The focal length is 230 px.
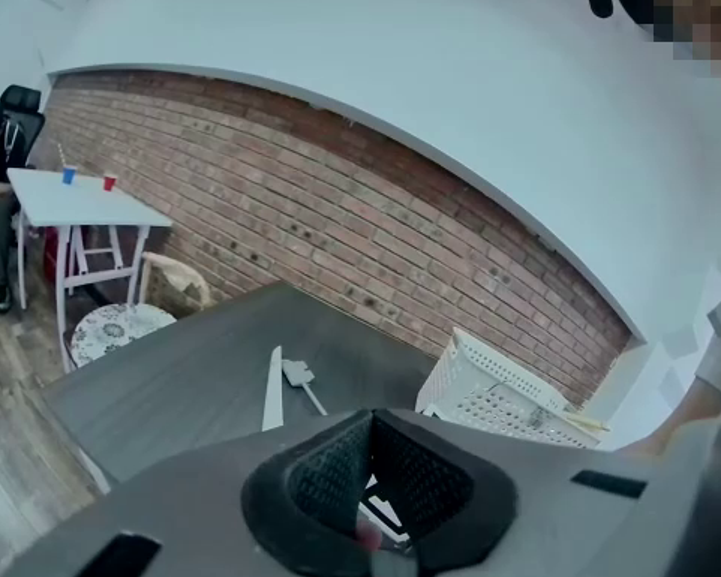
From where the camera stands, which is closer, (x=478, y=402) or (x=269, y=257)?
(x=478, y=402)

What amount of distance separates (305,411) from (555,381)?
1309 millimetres

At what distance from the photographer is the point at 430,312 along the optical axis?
890mm

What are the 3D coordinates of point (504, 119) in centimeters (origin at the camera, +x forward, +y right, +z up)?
(61.2, 49.9, 60.8)

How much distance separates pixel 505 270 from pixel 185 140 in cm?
155.2

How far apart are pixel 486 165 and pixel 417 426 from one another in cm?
84.3

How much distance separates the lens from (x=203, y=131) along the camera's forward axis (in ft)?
2.619

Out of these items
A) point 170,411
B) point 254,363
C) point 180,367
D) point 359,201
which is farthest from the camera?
point 359,201

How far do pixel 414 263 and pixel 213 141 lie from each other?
3.332 ft

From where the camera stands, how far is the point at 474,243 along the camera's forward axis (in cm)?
83.1

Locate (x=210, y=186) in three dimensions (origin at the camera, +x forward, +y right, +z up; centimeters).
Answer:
(84.2, -64.7, 44.4)

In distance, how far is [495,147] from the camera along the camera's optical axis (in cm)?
63.8

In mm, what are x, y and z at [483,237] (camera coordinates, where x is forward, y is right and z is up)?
(824, 487, 207)

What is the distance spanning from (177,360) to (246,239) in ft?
2.225

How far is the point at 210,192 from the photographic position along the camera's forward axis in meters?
0.847

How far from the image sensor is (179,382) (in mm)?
267

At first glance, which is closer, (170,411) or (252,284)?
(170,411)

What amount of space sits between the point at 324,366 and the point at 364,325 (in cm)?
39.6

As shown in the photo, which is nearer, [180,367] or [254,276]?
[180,367]

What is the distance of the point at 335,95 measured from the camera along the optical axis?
0.639m

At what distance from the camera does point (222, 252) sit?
2.913 feet

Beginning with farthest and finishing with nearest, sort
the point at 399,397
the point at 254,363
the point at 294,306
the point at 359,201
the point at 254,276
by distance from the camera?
the point at 254,276, the point at 359,201, the point at 294,306, the point at 399,397, the point at 254,363

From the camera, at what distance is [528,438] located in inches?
11.40
